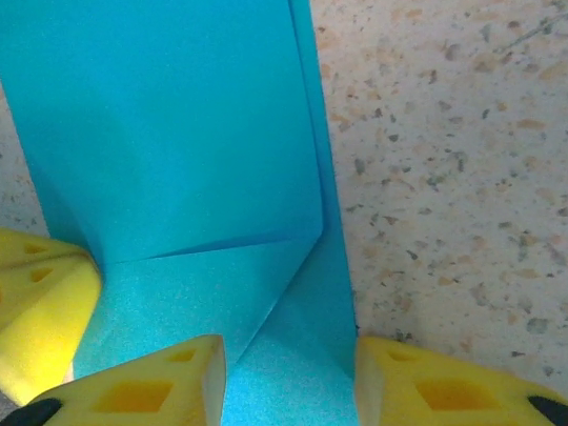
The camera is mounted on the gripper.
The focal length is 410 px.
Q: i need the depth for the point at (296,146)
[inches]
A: Roughly 3.5 inches
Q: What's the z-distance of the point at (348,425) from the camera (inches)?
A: Roughly 3.9 inches
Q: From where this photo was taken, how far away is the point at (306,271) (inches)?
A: Roughly 3.7 inches
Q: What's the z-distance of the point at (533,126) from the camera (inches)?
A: Roughly 2.8 inches
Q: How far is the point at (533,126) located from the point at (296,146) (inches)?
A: Roughly 1.8 inches
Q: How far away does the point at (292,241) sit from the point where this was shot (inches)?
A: Roughly 3.7 inches
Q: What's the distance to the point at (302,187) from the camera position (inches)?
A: Roughly 3.6 inches
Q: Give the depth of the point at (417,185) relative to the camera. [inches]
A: Roughly 3.2 inches
